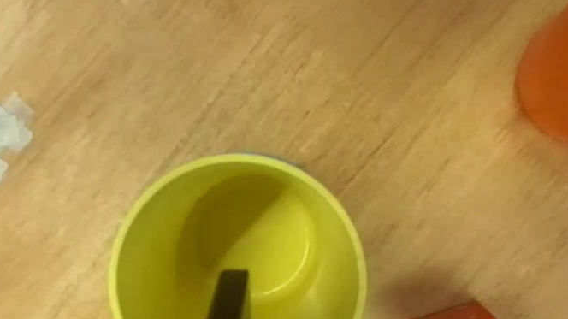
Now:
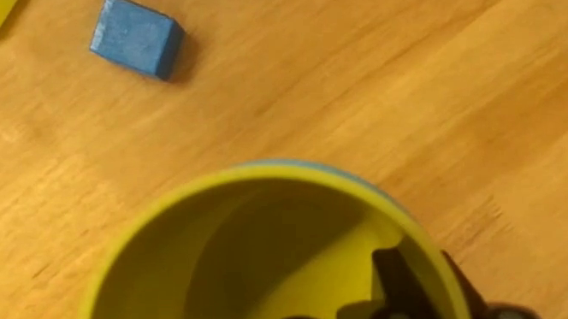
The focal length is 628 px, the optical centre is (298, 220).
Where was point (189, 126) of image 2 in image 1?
out of view
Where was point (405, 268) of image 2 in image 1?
on the gripper
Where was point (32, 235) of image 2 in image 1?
[247, 129]
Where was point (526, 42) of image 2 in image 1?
out of view
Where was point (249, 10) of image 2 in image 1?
out of view
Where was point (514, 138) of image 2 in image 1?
out of view
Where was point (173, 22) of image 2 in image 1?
out of view
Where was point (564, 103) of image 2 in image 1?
out of view
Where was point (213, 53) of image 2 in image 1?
out of view
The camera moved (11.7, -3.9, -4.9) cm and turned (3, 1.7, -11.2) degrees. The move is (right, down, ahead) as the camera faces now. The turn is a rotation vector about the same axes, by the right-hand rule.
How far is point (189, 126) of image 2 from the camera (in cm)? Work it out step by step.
Match in image 1: out of view, so can't triangulate
Depth by eye ~ 33.0 cm
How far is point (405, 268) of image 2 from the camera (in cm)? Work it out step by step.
Match in image 1: it moves with the camera, so can't triangulate
Depth by eye ~ 15.5 cm
